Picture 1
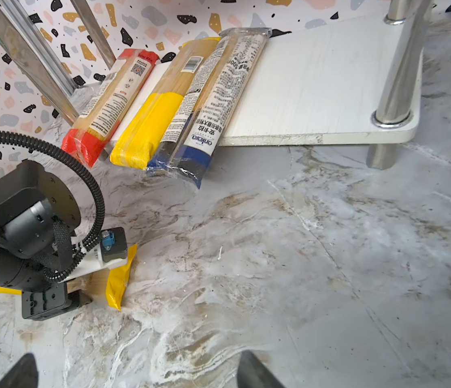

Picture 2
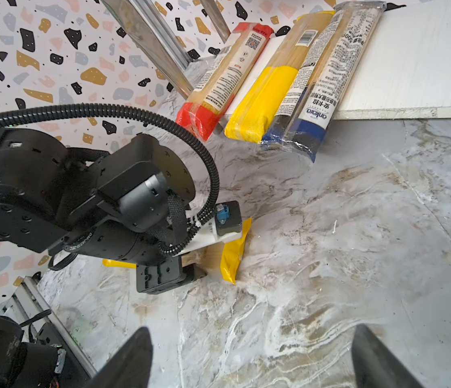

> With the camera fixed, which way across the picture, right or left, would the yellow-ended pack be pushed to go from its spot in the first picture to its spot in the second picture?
Right.
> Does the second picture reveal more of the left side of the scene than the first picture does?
Yes.
